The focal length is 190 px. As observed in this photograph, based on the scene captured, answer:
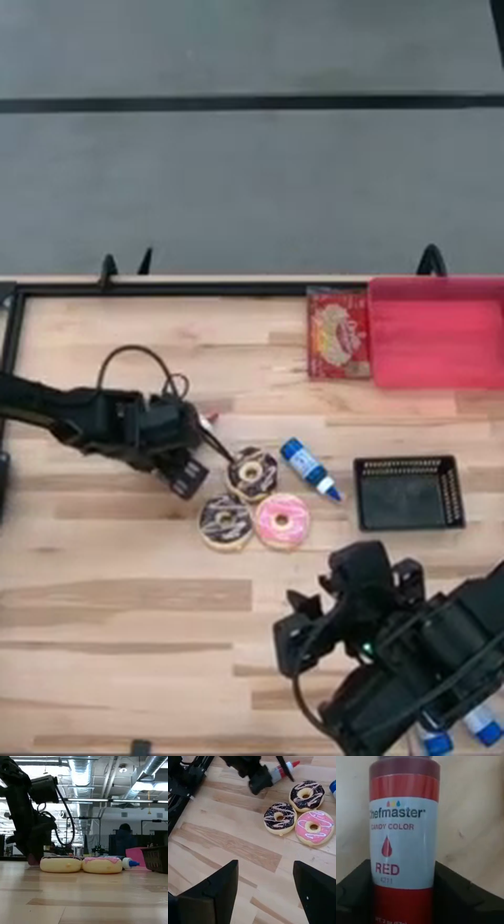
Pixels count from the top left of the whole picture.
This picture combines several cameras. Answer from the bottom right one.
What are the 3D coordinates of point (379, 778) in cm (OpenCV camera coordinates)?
(-1.7, -2.5, 7.6)

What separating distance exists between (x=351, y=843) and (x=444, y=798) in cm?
6.1

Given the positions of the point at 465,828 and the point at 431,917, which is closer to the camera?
the point at 431,917

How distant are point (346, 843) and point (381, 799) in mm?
42

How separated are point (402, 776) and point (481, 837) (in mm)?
72

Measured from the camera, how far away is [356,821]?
0.345 ft

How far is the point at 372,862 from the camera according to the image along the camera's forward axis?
83 mm

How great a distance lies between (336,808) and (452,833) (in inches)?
2.72

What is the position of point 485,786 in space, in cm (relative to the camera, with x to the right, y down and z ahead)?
(3.9, -3.3, 12.7)

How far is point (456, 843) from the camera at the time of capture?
123 mm

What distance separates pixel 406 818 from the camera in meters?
0.076

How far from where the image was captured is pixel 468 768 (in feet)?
0.406

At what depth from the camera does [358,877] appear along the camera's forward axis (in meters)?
0.077

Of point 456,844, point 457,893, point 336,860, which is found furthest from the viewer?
point 456,844

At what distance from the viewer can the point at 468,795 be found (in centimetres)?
12.4

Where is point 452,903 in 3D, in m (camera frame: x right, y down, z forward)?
(0.011, 0.023, 0.074)

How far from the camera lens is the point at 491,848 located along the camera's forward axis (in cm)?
13.0

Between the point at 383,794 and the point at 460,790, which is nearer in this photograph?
the point at 383,794

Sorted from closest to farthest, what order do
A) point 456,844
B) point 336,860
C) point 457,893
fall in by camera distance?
point 457,893
point 336,860
point 456,844

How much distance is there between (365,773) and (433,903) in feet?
0.252

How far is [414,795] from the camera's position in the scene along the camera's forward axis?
2.99 inches

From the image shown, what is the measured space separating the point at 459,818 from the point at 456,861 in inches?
1.03
